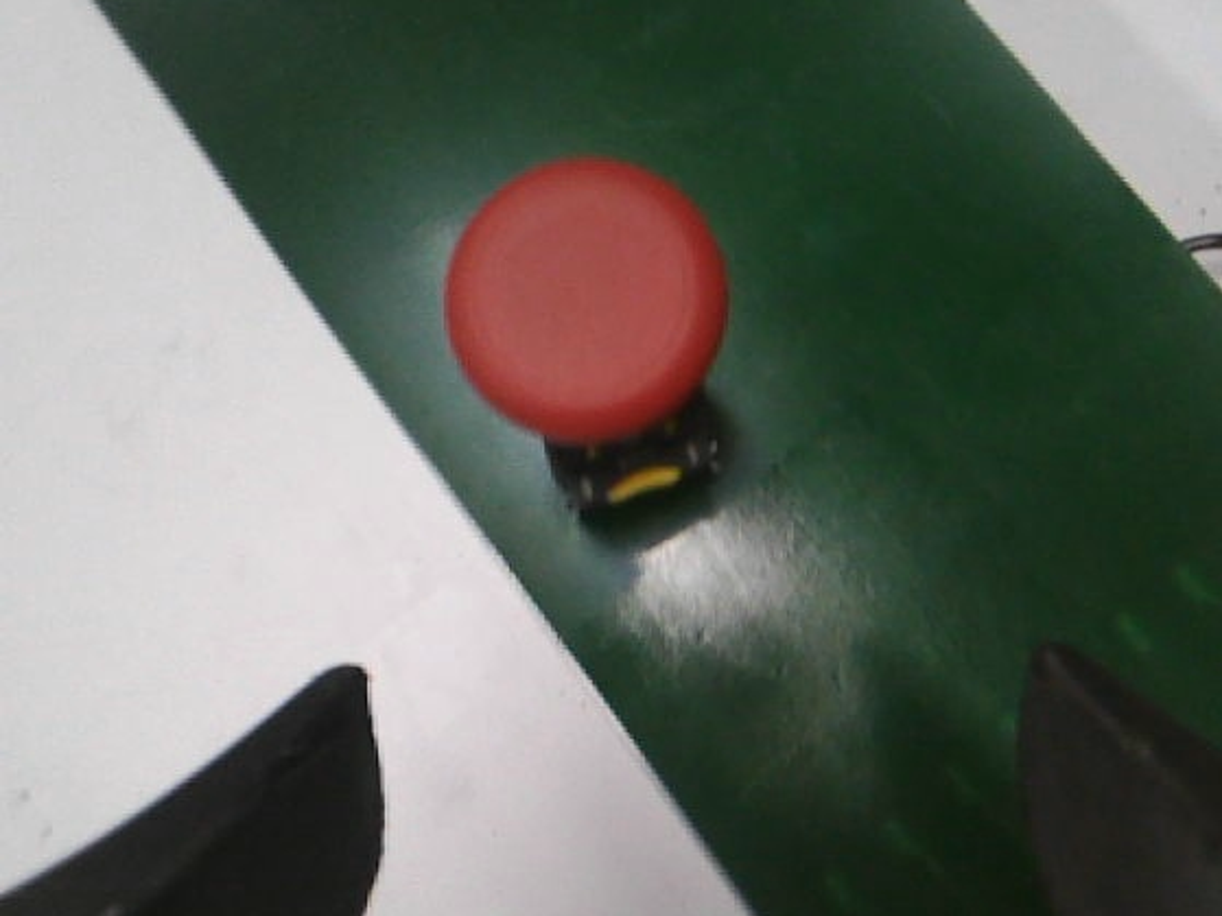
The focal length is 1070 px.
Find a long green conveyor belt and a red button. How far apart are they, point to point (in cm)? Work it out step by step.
Long green conveyor belt: at (1017, 436), depth ≈ 21.3 cm
Red button: at (584, 278), depth ≈ 14.6 cm
Difference in the image plane ≈ 8.1 cm
Depth difference = 21.3 − 14.6 = 6.7 cm
Total distance = √(difference in the image plane² + depth difference²) = √(8.1² + 6.7²) = 10.5 cm
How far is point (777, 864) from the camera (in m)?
0.198
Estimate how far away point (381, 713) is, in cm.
27.2
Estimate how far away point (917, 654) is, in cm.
20.5
